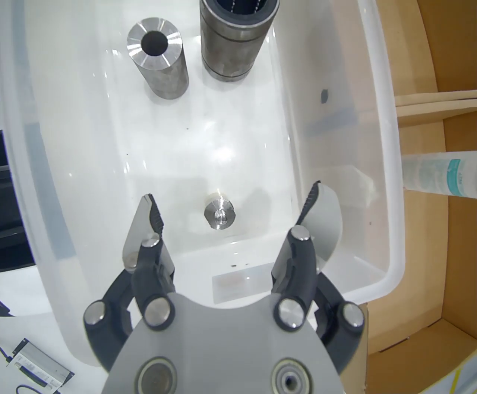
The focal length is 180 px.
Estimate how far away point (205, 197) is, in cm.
18.1
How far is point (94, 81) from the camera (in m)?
0.153
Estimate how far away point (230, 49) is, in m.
0.122
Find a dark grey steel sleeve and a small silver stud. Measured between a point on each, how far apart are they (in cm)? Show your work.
Dark grey steel sleeve: pixel (238, 37), depth ≈ 11.0 cm
Small silver stud: pixel (220, 217), depth ≈ 17.2 cm
Difference across the image ≈ 12.5 cm
Depth difference = 17.2 - 11.0 = 6.2 cm
Total distance = √(difference across the image² + depth difference²) = √(12.5² + 6.2²) = 14.0 cm
